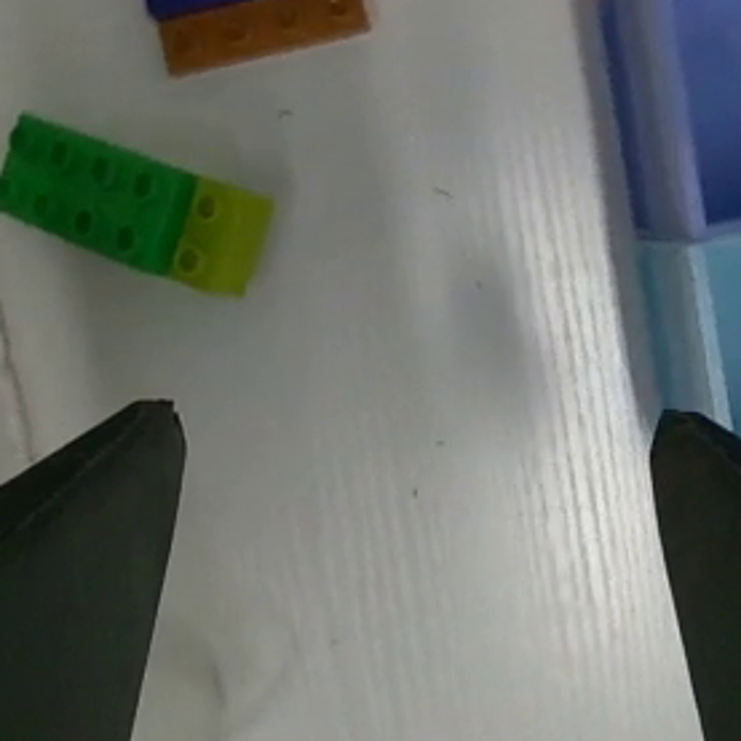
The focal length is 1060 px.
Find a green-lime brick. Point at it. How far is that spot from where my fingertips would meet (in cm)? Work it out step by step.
Where the fingertips would meet: pixel (406, 447), depth: about 14.9 cm
Green-lime brick: pixel (100, 193), depth: about 30.4 cm
Ahead = object depth - fingertip depth = 30.4 - 14.9 = 15.5 cm
Right of the fingertips: about -9.1 cm
Down from the fingertips: about -5.1 cm
Distance = sqrt(ahead^2 + right^2 + down^2) = sqrt(15.5^2 + (-9.1)^2 + (-5.1)^2) = 18.7 cm
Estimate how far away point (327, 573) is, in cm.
33.3
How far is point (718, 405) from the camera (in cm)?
25.6
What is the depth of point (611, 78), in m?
0.33
